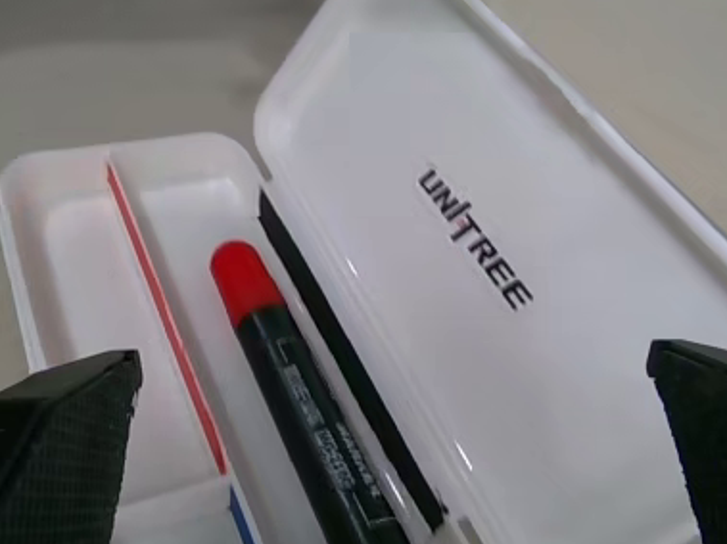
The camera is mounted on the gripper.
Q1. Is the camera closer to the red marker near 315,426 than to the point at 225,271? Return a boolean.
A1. True

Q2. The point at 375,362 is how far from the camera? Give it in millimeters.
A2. It's about 223 millimeters away.

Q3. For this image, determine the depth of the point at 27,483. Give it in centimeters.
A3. About 6.7 centimeters.

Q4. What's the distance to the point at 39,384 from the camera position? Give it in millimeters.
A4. Somewhere near 83 millimeters.

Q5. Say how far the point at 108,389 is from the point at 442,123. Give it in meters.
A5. ~0.150 meters

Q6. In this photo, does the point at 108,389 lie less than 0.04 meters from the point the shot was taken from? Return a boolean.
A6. False

